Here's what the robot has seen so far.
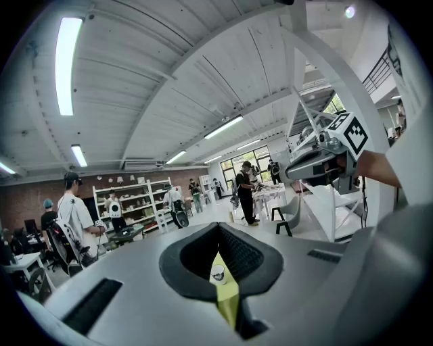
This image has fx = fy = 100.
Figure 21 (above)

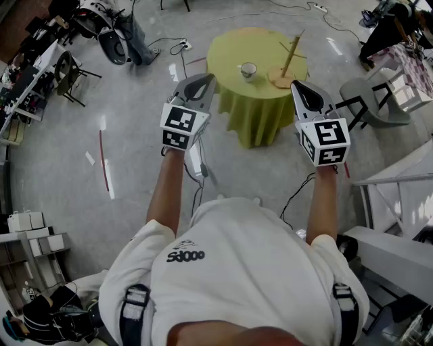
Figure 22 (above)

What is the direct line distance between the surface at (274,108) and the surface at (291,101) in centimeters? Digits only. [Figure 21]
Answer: 58
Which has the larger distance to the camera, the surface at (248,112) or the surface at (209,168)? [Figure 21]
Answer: surface at (209,168)
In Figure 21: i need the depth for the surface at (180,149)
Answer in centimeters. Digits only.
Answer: 384
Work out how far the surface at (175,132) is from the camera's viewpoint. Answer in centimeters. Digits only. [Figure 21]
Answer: 274
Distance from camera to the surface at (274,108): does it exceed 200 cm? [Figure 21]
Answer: Yes
